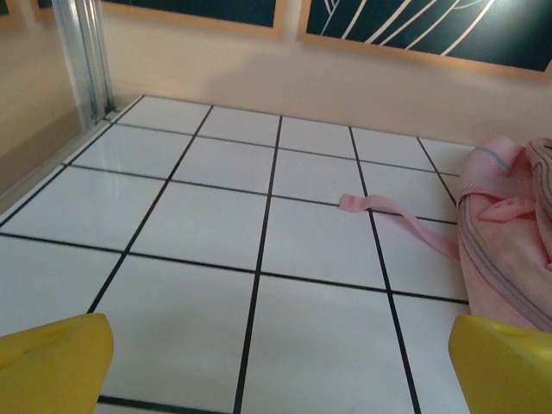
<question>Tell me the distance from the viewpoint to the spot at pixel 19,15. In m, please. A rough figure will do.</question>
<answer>Approx. 0.35m</answer>
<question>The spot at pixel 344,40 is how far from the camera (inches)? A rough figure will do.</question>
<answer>Approx. 17in</answer>
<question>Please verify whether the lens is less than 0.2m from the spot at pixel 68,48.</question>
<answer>No</answer>
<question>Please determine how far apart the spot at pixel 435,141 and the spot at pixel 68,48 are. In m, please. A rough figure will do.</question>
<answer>Approx. 0.50m</answer>
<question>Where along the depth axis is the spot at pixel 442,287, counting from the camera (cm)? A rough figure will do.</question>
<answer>Approx. 27cm</answer>
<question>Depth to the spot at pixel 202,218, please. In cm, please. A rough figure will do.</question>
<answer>Approx. 29cm</answer>
